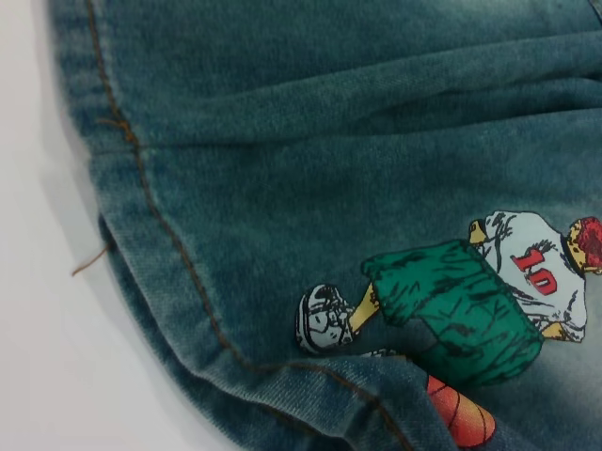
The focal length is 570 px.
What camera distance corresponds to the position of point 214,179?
19.2cm

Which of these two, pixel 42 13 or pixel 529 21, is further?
pixel 529 21

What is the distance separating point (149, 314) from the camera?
17.8 cm

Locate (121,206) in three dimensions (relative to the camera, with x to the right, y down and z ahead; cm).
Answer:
(-5.4, -0.7, 17.9)

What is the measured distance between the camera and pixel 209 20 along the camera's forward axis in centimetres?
21.1

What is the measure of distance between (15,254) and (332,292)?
0.101m

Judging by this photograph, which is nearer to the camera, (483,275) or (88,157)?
(88,157)

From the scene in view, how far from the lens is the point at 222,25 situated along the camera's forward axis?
0.213 metres

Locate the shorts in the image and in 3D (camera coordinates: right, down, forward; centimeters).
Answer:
(310, 140), at (0.6, -3.1, 20.3)

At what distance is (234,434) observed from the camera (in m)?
0.176

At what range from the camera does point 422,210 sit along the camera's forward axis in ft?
0.723

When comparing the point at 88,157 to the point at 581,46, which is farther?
the point at 581,46

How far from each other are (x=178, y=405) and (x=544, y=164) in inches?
6.72

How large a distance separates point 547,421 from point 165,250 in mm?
153

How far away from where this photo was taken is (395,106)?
0.218 m

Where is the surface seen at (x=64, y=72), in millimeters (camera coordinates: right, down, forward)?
(-75, -51, 189)

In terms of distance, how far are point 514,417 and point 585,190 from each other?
10.3 cm

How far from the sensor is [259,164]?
19.7 cm
